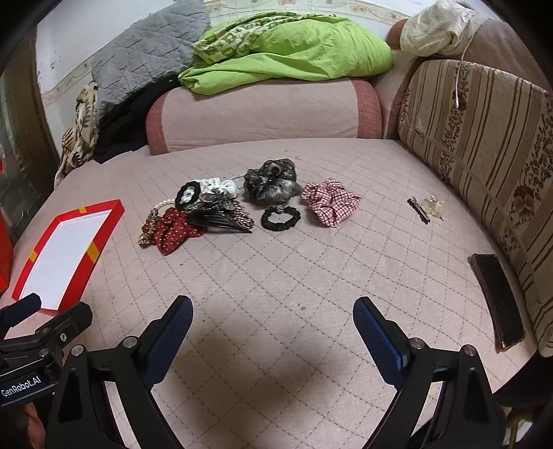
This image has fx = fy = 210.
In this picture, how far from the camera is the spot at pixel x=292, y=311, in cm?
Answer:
Somewhere near 21.2 cm.
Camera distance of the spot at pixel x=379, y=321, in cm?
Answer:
Around 8.2 cm.
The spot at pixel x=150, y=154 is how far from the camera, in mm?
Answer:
The depth is 614 mm.
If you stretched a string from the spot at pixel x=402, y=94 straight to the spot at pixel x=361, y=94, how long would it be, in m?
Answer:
Close to 0.143 m.
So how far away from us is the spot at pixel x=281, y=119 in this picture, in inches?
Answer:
About 22.0 in.
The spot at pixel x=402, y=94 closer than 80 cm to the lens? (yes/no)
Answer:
Yes
